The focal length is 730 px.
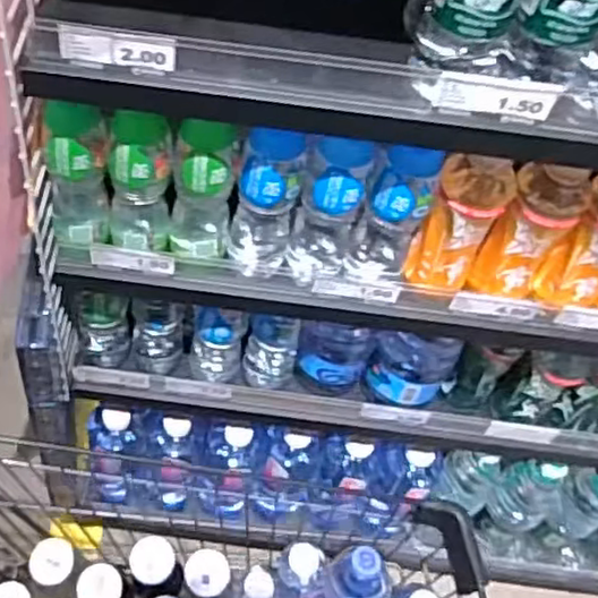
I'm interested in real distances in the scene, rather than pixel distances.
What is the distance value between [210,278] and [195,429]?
37.5 cm

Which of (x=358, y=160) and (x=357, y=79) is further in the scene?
(x=358, y=160)

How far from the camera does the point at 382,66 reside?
0.582 metres

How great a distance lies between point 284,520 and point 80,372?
0.443 meters

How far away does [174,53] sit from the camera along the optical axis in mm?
556

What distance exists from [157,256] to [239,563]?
38.8cm

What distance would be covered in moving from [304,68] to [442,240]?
0.817 ft

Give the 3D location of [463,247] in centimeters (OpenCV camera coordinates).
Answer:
(15.9, -5.2, 74.7)

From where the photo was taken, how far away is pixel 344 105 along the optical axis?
60.1cm

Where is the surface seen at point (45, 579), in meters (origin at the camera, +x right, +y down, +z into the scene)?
(-0.276, 0.304, 0.791)

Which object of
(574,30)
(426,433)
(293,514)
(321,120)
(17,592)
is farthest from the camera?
(293,514)

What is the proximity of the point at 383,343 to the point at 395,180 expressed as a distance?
0.329 meters

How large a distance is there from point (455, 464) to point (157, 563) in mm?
519

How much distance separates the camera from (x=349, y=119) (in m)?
0.611

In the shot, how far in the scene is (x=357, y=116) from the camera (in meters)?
0.607

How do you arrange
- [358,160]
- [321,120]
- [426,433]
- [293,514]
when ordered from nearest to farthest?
1. [321,120]
2. [358,160]
3. [426,433]
4. [293,514]

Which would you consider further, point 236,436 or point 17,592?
point 236,436

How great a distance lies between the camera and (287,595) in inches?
32.18

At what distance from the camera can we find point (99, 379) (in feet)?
3.167

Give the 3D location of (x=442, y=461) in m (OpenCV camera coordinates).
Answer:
(0.207, 0.238, 1.146)

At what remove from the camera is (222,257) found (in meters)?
0.777

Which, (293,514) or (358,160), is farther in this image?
(293,514)

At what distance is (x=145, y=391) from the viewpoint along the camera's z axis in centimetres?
98.2
